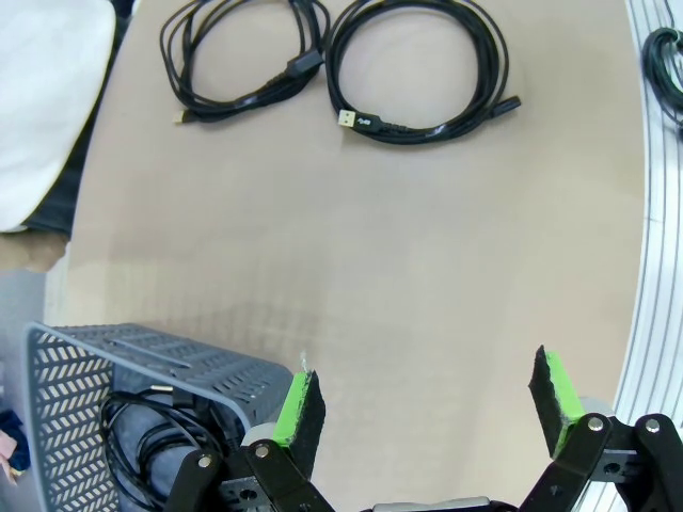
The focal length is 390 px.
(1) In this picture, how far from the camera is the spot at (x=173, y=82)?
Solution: roughly 33.6 centimetres
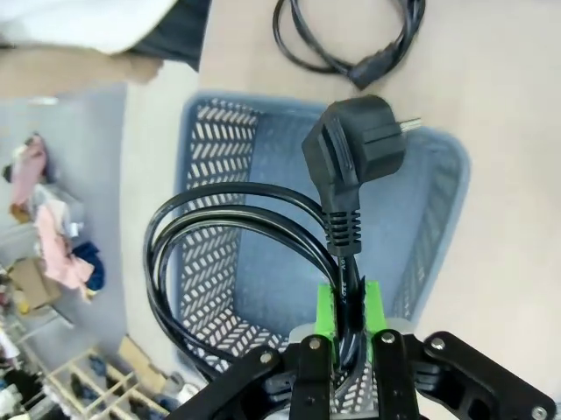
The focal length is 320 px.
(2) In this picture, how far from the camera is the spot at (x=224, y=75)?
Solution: roughly 36.1 centimetres
